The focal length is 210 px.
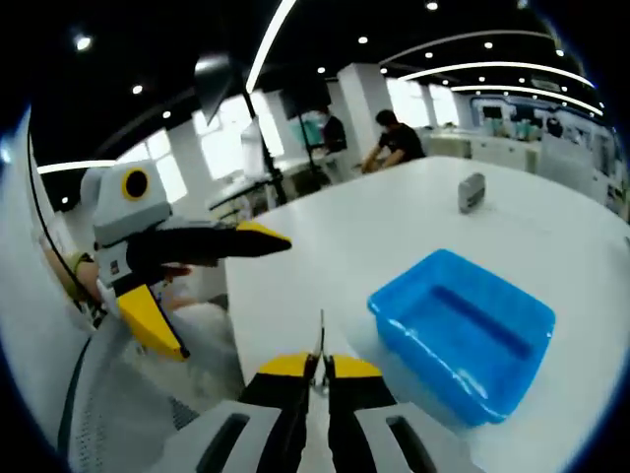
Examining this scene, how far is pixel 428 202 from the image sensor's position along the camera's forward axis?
45.9 cm

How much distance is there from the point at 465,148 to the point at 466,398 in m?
3.197

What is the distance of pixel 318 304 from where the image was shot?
0.278 m

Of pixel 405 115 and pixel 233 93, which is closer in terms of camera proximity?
pixel 233 93

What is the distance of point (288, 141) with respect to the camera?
3704mm

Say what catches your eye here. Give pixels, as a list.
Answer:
- tweezers [322,338]

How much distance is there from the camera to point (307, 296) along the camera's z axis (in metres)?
0.297

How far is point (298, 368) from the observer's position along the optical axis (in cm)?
8.2

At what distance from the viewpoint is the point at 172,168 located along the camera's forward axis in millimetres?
3072

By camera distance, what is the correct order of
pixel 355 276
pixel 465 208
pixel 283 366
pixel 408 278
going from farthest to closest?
pixel 465 208, pixel 355 276, pixel 408 278, pixel 283 366

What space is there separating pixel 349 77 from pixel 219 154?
2.861 meters

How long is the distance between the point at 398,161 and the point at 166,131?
4.062m

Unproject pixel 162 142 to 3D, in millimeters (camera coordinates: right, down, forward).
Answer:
(-2977, -2106, 2791)

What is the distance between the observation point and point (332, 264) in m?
0.348

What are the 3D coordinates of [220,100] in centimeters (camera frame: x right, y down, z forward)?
(-37.7, -58.7, 58.6)

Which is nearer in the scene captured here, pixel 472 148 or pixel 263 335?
pixel 263 335

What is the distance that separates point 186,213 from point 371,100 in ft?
13.439

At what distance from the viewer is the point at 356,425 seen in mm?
45
